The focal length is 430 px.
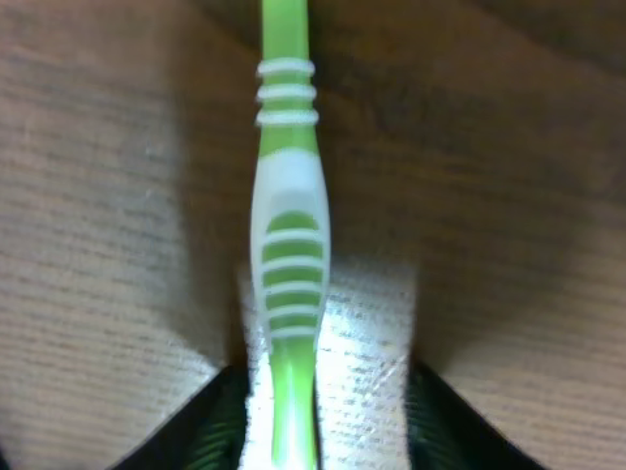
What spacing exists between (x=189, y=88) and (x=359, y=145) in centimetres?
3.0

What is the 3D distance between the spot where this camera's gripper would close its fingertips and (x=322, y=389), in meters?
0.003

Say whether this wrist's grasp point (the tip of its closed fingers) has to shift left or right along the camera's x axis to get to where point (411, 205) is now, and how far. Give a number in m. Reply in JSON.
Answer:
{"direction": "right", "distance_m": 0.018}

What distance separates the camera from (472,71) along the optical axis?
0.068 m

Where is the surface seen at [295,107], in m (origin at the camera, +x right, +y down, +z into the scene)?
(-0.003, -0.019, 0.063)

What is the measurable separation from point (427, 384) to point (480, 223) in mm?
35

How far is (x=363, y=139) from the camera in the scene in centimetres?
7.3

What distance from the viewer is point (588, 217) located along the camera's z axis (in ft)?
0.256

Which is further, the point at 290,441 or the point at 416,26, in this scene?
the point at 290,441

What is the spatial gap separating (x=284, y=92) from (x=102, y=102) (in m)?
0.033

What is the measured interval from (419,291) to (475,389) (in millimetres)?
30

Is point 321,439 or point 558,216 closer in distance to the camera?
point 558,216

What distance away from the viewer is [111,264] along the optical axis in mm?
84

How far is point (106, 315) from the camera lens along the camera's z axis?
89mm

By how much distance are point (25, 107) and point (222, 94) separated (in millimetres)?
34

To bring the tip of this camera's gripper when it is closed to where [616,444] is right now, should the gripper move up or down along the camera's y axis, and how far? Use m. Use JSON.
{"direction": "down", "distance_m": 0.018}

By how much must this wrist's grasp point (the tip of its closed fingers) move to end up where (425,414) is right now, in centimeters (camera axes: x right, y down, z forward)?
(2.1, -0.1, -1.7)

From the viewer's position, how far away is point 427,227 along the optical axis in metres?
0.079

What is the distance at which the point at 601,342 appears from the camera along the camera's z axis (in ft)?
0.295

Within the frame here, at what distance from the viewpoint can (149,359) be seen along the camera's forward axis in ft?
0.307

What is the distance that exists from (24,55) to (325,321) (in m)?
0.071

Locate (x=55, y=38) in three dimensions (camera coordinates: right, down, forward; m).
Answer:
(-0.041, -0.031, 0.067)

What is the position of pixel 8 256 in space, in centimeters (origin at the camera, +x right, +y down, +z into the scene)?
(-6.0, 0.4, 8.3)

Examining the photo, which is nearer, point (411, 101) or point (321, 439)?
point (411, 101)

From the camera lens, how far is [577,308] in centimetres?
8.6
